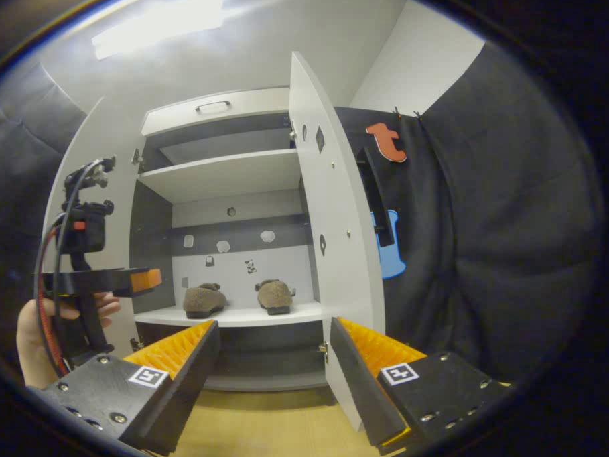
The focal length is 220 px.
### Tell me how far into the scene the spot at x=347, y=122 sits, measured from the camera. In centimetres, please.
102.5 cm

